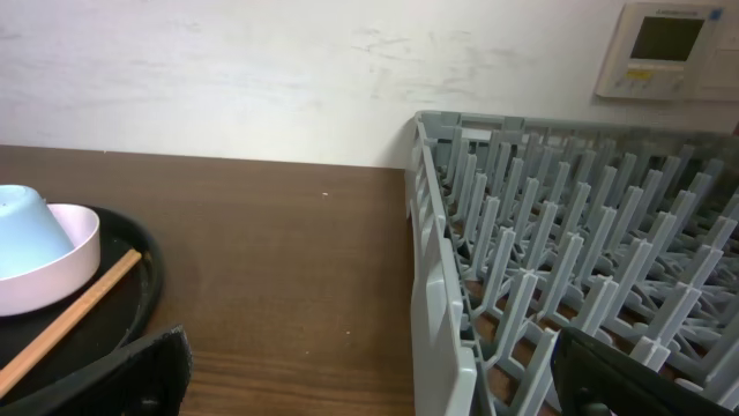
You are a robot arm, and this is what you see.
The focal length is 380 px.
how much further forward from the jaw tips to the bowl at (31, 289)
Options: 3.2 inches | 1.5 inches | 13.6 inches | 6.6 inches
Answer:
6.6 inches
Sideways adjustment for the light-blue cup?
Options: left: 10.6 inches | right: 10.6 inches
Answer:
left: 10.6 inches
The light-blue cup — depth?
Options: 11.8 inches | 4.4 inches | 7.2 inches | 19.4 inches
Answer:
11.8 inches
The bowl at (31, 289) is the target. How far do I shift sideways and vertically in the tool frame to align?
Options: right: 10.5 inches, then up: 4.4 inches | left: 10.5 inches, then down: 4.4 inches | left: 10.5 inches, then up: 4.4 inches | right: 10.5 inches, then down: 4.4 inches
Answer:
left: 10.5 inches, then down: 4.4 inches
